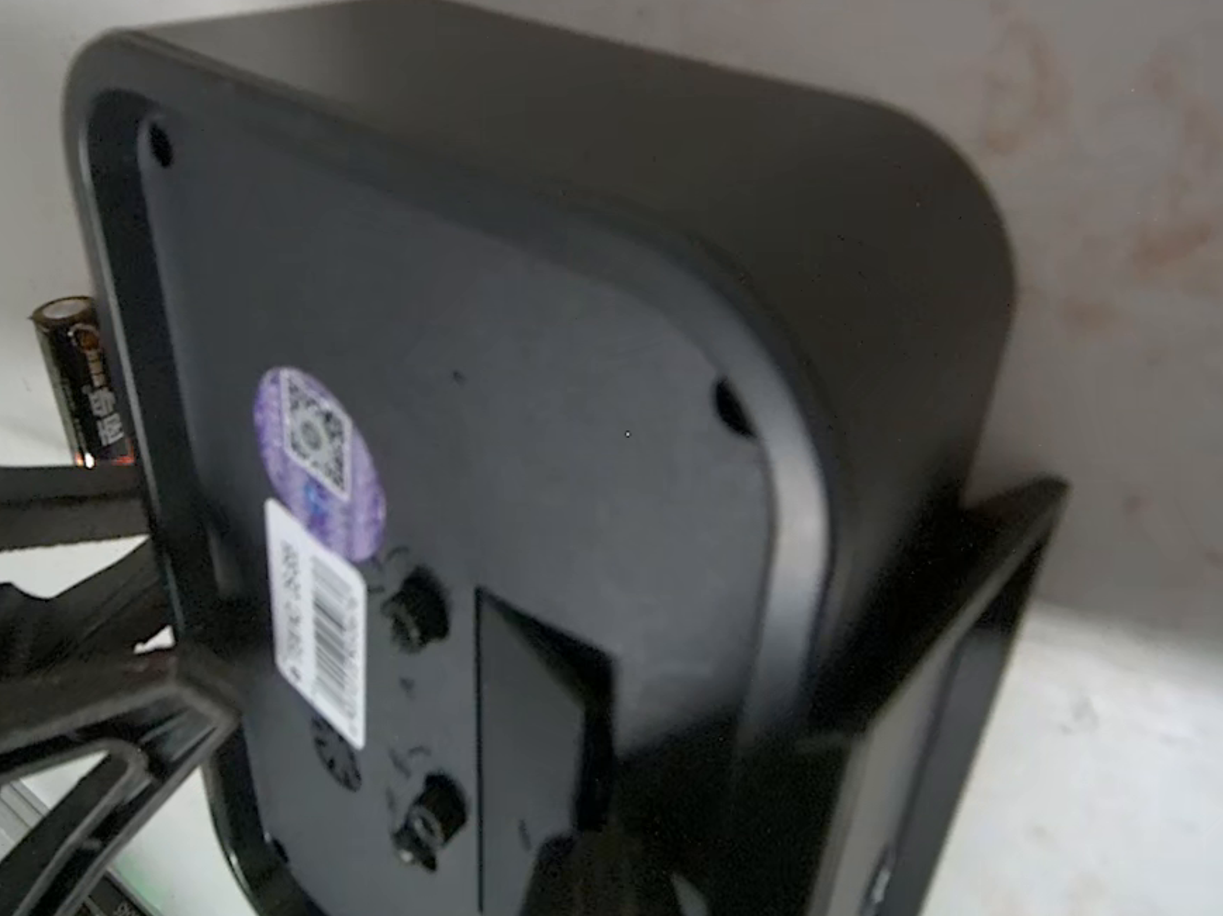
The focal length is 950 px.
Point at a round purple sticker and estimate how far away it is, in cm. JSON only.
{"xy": [306, 432], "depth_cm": 10.2}
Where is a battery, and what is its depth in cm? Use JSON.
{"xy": [71, 338], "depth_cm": 20.9}
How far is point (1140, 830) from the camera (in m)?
0.10
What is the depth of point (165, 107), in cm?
10.0
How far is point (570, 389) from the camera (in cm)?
7.5
